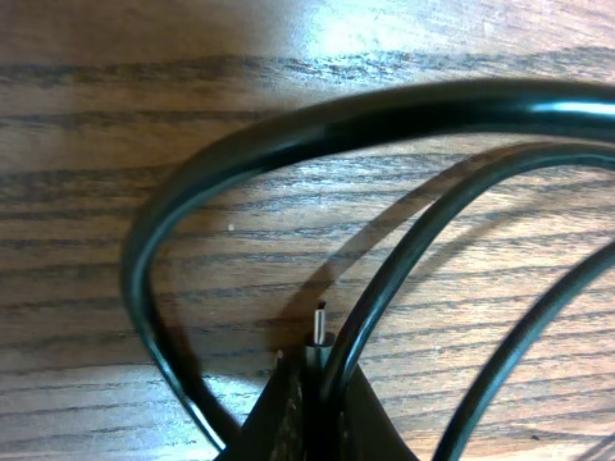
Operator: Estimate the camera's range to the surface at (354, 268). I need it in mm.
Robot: 91 mm.
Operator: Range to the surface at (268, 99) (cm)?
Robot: 8 cm.
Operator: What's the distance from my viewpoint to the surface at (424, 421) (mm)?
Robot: 111 mm.
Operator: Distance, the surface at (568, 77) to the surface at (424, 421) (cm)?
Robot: 9 cm.
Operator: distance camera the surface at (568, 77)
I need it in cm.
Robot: 9 cm.
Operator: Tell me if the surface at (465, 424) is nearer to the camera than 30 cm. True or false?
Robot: True.
